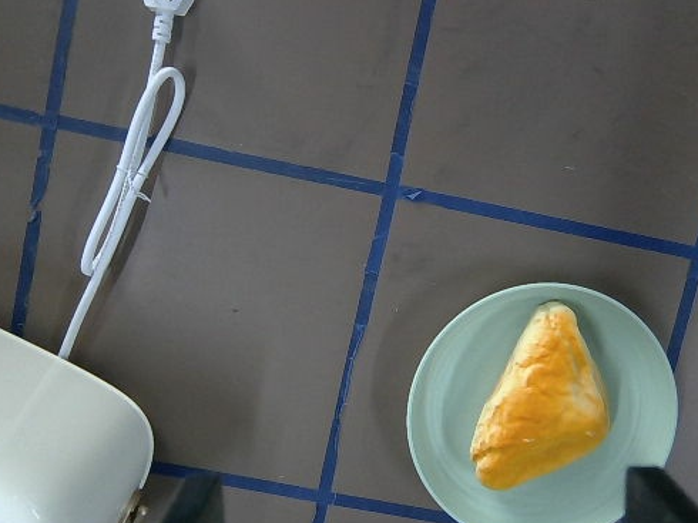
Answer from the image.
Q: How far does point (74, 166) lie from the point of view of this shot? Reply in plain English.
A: Depth: 47.6 cm.
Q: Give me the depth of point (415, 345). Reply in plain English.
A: It's 49.2 cm away.
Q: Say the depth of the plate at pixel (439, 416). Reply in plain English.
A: Depth: 49.0 cm.
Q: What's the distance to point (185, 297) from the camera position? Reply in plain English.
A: Estimated at 48.7 cm.
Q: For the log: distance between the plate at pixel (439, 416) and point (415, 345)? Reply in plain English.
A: ~5.6 cm
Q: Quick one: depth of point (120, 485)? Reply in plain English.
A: About 43.2 cm.
